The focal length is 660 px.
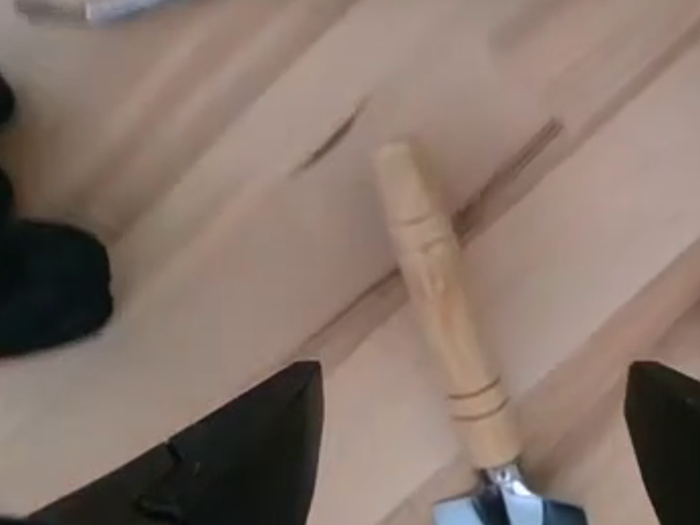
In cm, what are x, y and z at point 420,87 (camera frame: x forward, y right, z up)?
(17.9, 2.0, 4.8)

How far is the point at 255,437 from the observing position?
0.257ft

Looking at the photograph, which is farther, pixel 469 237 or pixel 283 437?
pixel 469 237

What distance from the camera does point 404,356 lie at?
0.616ft

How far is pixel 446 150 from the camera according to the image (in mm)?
180

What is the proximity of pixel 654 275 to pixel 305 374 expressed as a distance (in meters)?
0.123

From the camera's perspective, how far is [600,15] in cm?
17.3

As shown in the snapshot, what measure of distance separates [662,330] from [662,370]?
9.7 cm

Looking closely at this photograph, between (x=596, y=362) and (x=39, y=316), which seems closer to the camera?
(x=39, y=316)

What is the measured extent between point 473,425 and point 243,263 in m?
0.078

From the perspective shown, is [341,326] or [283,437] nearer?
[283,437]

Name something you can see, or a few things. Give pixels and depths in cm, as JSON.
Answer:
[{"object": "wooden-handled trowel", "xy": [471, 372], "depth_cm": 17.2}]

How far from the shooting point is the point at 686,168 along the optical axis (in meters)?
0.175

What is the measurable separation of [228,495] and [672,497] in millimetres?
60

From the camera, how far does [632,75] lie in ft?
0.571

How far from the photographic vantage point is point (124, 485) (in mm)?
69

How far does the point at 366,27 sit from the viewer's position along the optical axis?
17.9 centimetres

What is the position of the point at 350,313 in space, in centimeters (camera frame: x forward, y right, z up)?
(18.8, 0.1, -1.5)
